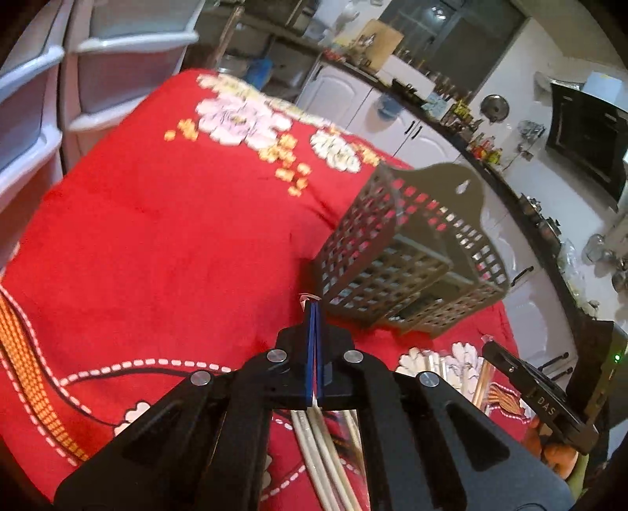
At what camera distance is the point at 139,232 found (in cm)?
16.5

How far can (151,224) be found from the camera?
0.573 ft

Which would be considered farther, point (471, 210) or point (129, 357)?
point (471, 210)

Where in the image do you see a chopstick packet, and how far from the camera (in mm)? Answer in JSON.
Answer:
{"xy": [317, 444], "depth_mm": 133}

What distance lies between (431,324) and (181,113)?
445mm

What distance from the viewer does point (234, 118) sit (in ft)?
1.093

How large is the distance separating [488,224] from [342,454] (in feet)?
4.218

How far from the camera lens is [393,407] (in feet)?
0.175

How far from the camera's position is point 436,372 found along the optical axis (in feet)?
0.745

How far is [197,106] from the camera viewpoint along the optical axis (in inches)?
12.12

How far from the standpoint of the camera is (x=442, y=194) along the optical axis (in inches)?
7.67

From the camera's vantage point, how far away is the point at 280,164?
320mm

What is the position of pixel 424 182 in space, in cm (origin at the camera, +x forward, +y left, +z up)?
(18.8, -9.5, 5.8)

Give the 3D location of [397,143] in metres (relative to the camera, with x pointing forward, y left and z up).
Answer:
(1.579, -0.614, 0.785)

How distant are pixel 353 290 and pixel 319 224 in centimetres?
12.0

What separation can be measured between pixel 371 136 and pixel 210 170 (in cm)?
162.4

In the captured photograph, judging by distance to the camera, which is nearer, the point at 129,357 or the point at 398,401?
the point at 398,401

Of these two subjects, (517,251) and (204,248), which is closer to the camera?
(204,248)
